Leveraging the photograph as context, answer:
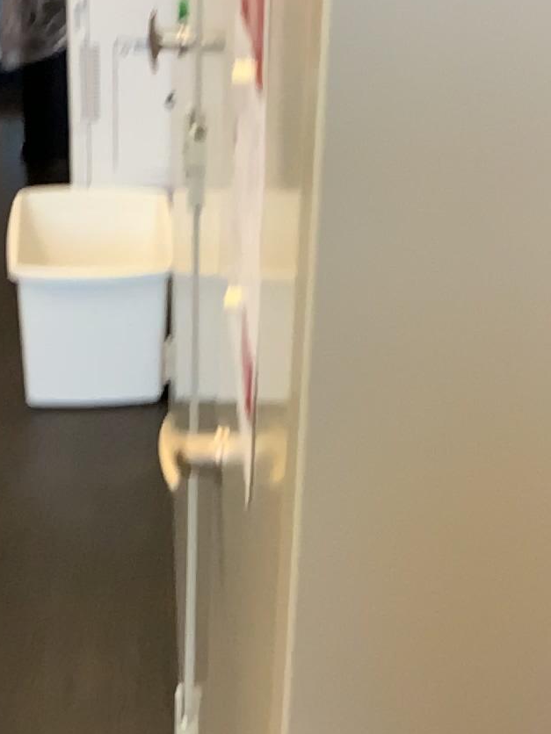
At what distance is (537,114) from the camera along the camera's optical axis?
40cm

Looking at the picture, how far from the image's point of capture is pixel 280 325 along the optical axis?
52 centimetres

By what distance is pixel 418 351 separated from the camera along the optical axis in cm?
44

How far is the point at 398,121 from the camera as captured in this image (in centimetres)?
40

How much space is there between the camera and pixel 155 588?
7.51ft

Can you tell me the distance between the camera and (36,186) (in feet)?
11.8

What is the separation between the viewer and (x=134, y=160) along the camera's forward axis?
3.09 m

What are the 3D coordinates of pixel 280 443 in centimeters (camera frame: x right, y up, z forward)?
(0, -3, 54)

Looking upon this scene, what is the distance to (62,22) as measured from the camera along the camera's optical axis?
379 cm

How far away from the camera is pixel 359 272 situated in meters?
0.42
